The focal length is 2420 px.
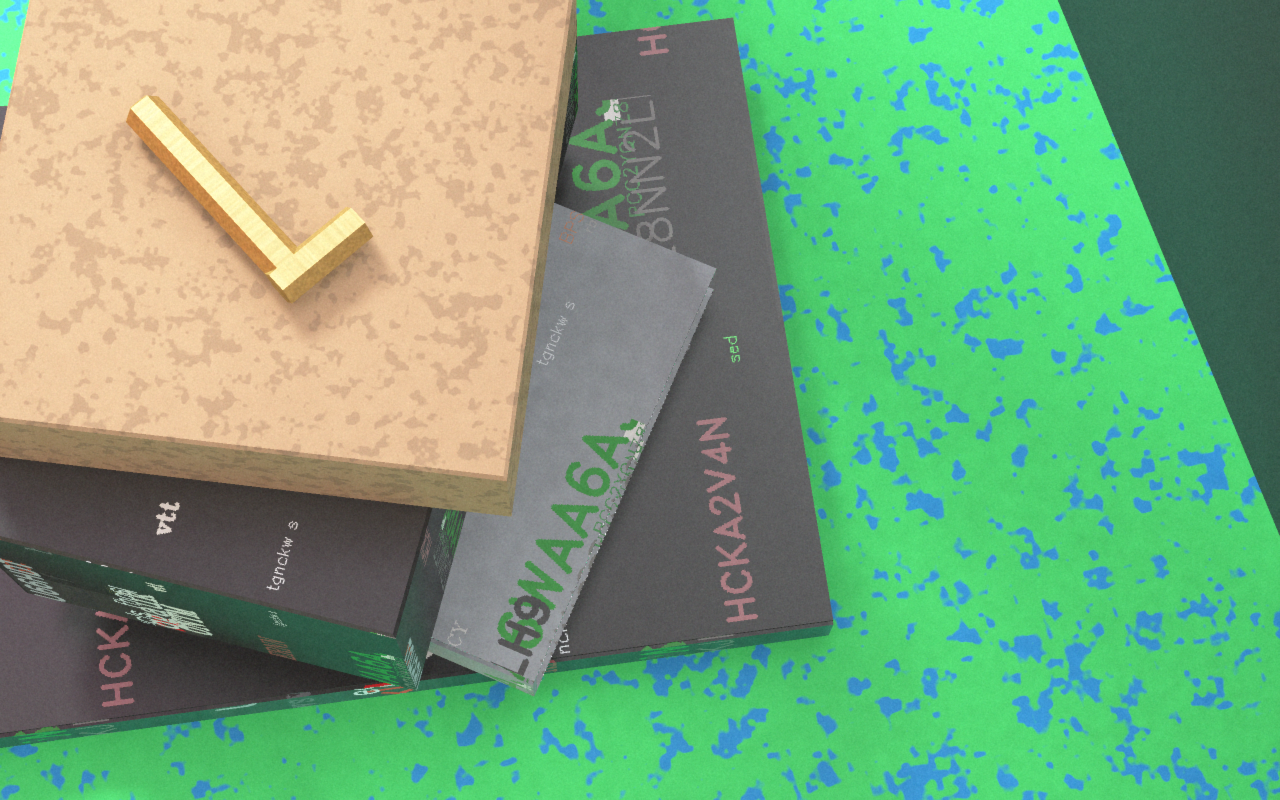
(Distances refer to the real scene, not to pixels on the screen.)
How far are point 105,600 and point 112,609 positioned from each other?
0.44 inches

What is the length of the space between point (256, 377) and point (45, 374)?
0.044 meters

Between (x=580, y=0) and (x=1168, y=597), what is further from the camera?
(x=580, y=0)

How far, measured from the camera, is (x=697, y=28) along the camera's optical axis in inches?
26.09

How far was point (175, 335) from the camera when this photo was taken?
0.512 metres

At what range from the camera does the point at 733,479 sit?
626 millimetres

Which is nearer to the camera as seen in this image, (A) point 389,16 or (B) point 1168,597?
(A) point 389,16

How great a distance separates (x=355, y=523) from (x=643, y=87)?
0.178 meters

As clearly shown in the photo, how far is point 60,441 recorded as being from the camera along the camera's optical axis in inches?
20.35

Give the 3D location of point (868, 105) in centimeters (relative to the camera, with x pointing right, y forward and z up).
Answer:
(6.4, 67.4, 8.2)

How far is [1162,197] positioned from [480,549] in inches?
8.15

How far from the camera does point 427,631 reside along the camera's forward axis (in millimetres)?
583

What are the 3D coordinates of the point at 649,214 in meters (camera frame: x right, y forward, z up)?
(0.003, 0.647, 0.050)

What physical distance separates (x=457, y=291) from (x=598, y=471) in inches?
4.14

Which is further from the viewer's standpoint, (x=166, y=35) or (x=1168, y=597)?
(x=1168, y=597)

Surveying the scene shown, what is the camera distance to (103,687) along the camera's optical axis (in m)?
0.608

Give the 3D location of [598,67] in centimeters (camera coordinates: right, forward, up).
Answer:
(-1.1, 65.9, 9.0)

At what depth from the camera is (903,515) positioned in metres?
0.640

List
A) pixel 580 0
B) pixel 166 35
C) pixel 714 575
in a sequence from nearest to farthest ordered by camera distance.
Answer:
1. pixel 166 35
2. pixel 714 575
3. pixel 580 0

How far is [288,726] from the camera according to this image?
0.621 metres

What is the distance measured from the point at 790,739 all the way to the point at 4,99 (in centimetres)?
27.8

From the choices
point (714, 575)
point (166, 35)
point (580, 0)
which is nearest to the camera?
point (166, 35)

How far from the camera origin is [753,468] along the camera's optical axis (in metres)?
0.627
